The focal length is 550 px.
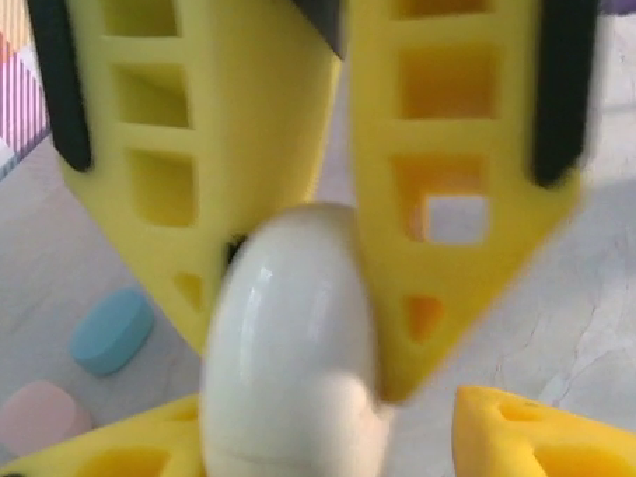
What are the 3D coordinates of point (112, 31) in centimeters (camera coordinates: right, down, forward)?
(-2.5, -2.5, 6.7)

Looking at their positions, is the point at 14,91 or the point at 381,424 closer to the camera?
the point at 381,424

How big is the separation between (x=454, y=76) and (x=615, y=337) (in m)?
0.284

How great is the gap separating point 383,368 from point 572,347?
265 mm

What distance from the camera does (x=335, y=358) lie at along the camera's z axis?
62 mm

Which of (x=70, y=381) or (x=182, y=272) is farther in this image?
(x=70, y=381)

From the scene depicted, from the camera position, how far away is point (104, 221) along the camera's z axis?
7.6 centimetres

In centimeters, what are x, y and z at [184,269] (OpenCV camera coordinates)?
(-1.7, 0.4, 7.3)

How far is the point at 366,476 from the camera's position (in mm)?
66

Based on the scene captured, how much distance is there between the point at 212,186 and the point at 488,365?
0.270 metres

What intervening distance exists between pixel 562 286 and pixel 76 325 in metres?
0.341

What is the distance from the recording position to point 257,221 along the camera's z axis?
7.4cm

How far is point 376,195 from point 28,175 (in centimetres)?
63.9

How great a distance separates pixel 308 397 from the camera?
6.0 cm

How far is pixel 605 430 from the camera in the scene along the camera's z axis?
2.72 inches

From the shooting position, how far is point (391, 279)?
6.5cm

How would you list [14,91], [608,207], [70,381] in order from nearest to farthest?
1. [608,207]
2. [70,381]
3. [14,91]

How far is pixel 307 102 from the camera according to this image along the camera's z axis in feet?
0.291

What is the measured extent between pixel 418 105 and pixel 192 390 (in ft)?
1.032

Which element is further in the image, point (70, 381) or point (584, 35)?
point (70, 381)

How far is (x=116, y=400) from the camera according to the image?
0.360 meters

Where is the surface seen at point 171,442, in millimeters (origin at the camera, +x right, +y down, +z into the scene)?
(-18, 25, 70)

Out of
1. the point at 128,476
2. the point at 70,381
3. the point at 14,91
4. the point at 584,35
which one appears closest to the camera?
the point at 584,35
